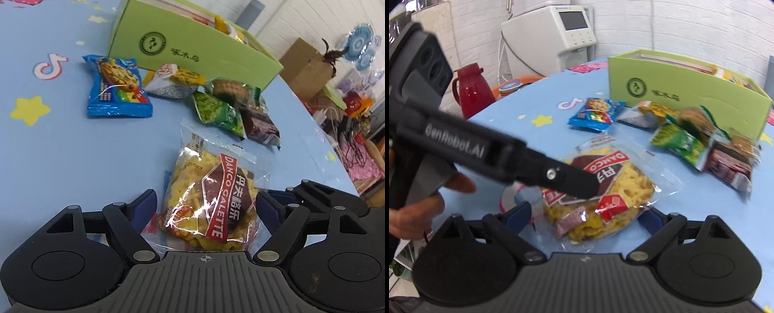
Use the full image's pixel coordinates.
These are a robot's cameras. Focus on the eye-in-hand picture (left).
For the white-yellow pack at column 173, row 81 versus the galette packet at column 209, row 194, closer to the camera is the galette packet.
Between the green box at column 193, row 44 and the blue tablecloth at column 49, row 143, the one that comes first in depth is the blue tablecloth.
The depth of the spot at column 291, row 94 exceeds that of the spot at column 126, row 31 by 38.9 cm.
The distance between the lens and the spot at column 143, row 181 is 17.5 cm.
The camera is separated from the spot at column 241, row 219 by 14.1 cm.
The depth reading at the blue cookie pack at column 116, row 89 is 19.5 cm.
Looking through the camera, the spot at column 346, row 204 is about 15.0 cm away.
